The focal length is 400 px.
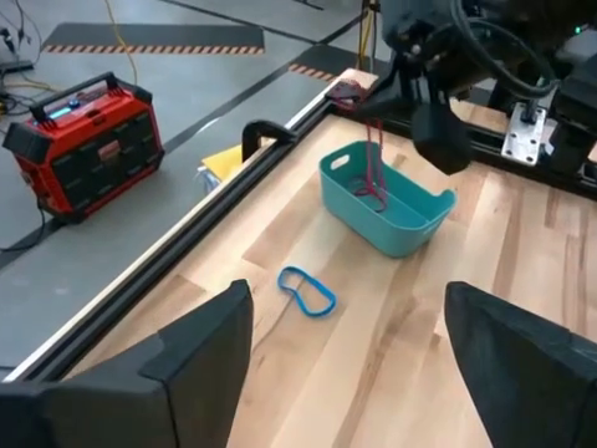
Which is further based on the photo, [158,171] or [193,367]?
[158,171]

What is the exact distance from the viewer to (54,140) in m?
1.377

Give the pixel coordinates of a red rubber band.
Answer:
(373, 168)

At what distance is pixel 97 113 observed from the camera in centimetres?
149.9

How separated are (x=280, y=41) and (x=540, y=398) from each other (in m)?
3.281

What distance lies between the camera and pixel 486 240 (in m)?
0.489

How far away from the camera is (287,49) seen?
2.923 meters

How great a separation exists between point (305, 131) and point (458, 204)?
9.86 inches

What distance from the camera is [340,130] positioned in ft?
2.123

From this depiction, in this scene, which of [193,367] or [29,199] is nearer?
[193,367]

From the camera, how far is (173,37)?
9.830 feet

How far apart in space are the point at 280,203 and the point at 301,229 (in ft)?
0.173

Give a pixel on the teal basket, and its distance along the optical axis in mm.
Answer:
(386, 200), 528 mm

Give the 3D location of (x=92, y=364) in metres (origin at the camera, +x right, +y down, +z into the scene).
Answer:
(-0.182, 0.124, 0.361)

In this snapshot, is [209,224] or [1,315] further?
[1,315]

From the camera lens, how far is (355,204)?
45.0cm

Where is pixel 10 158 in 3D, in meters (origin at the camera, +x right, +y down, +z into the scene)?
(-1.335, -0.303, 1.911)

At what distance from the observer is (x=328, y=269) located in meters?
0.448

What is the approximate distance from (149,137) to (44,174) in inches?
17.31

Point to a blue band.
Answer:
[309, 293]
